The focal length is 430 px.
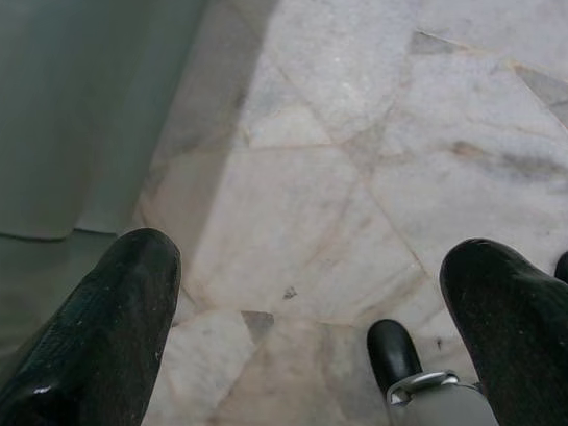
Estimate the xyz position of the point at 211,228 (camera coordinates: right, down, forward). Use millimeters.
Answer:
(-120, 27, 714)

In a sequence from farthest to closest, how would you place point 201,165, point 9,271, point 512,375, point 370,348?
point 201,165, point 370,348, point 9,271, point 512,375

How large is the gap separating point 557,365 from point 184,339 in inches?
27.55

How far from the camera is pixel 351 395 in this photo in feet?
2.18

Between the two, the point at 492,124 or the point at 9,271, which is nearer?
the point at 9,271

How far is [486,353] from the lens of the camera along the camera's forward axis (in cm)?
8.4

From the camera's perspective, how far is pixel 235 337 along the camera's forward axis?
0.69 m

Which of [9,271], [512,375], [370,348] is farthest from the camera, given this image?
[370,348]

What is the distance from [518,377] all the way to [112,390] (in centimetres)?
6.7

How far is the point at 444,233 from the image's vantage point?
0.66 m

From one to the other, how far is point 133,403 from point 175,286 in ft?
0.10

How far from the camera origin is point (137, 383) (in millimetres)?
73

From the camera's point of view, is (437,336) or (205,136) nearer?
(437,336)

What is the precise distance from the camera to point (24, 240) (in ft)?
1.30

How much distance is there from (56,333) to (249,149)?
2.189 ft

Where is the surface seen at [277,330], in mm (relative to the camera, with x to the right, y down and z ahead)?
(-9, 191, 686)

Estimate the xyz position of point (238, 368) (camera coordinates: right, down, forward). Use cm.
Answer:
(-7.4, 25.4, 69.1)

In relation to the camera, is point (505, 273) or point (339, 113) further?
point (339, 113)

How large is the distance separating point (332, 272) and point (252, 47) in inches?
15.85

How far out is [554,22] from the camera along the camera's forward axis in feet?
2.21

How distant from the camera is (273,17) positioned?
0.73 metres

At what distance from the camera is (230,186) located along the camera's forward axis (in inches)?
28.18

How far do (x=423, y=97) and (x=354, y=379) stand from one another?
0.46 m
